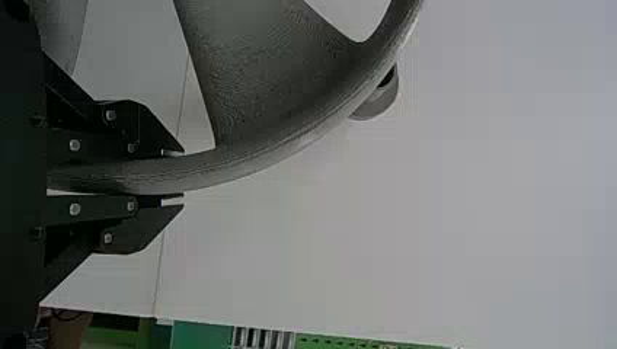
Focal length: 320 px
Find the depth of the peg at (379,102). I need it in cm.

30.1 centimeters.

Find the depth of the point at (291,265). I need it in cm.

38.0 centimeters.

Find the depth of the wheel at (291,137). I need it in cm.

12.4 centimeters.

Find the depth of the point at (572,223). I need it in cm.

40.8 centimeters.

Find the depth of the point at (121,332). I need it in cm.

107.6 centimeters.

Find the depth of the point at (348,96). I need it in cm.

12.9 centimeters.

